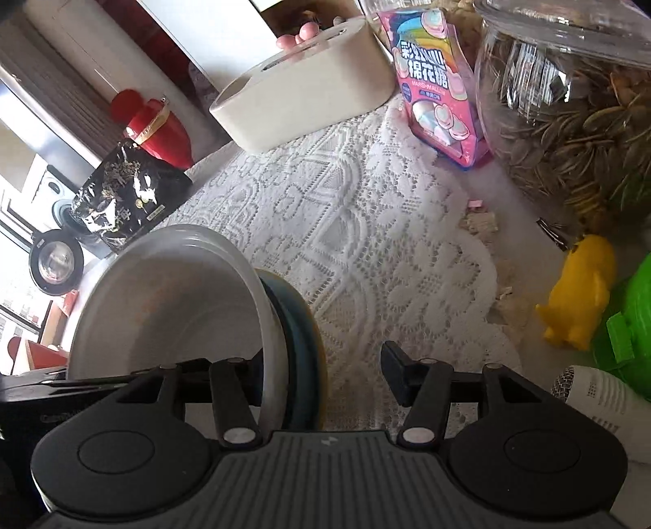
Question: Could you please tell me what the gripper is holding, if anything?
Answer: Nothing that can be seen

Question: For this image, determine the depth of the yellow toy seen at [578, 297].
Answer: 0.118 metres.

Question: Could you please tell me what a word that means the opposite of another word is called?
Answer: It is called an antonym.

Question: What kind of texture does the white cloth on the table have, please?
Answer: A lacy, openwork floral texture

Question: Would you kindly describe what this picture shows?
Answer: A black gripper is in front of a table with a white lace cloth, stacked bowls, glass jars, a pink packet, a yellow toy and a bright green object, with a washing machine in the background.

